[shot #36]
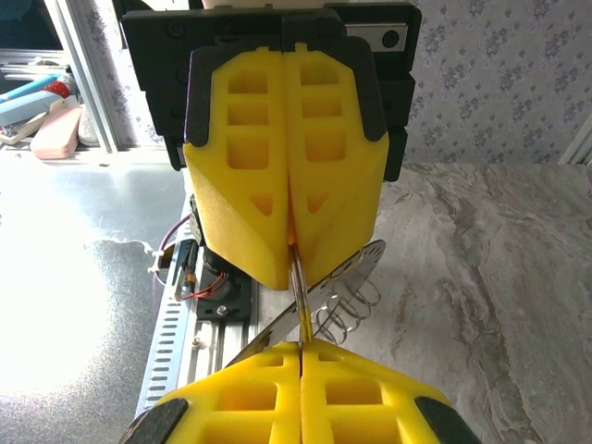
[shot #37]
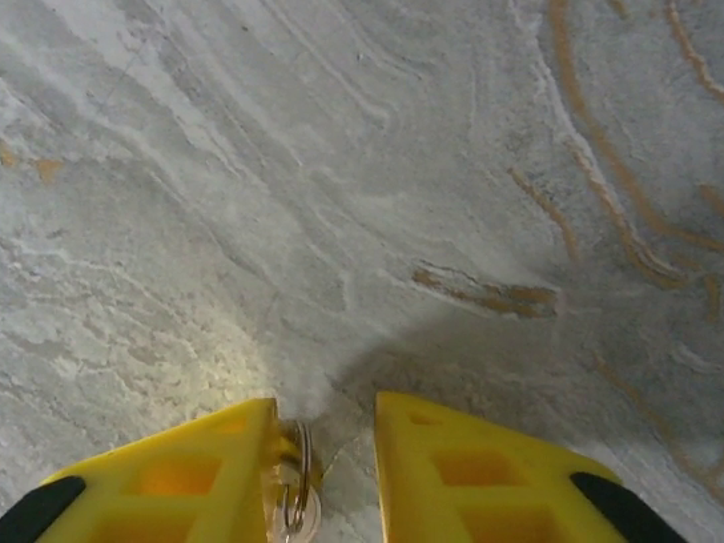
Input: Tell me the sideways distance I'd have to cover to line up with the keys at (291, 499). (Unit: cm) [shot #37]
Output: 0.7 centimetres to the left
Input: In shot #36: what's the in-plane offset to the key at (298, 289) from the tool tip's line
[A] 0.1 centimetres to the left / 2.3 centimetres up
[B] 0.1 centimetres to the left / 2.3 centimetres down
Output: [A] 0.1 centimetres to the left / 2.3 centimetres up
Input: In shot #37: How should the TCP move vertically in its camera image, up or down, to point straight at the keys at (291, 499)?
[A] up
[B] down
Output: [B] down
